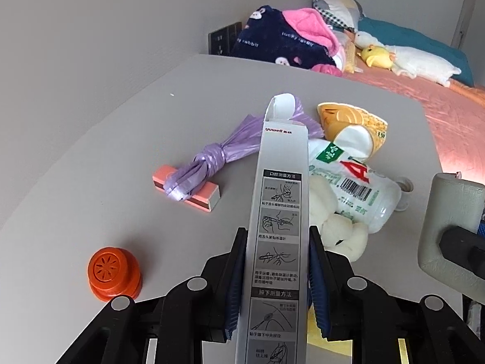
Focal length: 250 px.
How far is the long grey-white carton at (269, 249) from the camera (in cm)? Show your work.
True size ≈ 2.5 cm
Opposite edges: (246, 248), (307, 252)
Size in pixels = sqrt((307 - 246)^2 + (252 - 248)^2) = 61 px
Depth = focal length * true size / size in pixels = 250 * 2.5 / 61 = 10.2 cm
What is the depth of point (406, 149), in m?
0.316
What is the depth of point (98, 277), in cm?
13.1
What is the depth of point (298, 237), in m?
0.104
